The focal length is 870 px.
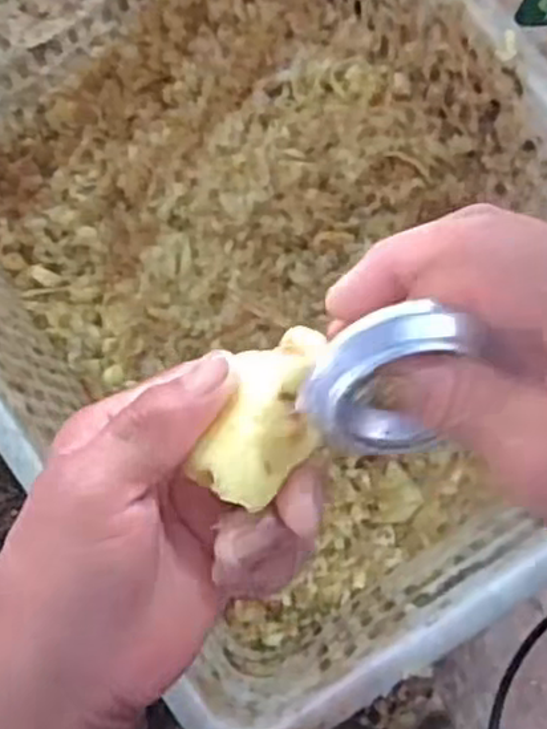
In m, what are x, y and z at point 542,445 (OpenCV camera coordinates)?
(0.072, 0.022, 0.237)

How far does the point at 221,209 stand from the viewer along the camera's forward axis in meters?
0.651

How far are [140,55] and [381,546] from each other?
1.468 ft

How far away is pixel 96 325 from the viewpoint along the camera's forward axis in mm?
705

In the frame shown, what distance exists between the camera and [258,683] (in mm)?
533

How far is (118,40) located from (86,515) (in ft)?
1.893

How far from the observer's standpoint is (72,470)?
0.272 m

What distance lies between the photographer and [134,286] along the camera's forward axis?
68.7cm

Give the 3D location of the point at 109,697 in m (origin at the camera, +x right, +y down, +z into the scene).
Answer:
(-0.054, 0.109, 0.280)

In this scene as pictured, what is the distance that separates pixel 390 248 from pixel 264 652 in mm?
421

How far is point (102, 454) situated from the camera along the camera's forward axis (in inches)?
10.67

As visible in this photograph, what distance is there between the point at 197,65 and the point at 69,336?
0.238 meters

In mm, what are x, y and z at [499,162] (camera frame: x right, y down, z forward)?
(145, -131, 573)

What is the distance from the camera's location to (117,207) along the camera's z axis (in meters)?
0.706

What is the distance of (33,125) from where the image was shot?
0.749 m

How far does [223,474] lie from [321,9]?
476 mm

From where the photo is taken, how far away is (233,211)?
648 millimetres

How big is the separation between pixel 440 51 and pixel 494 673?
1.574 ft
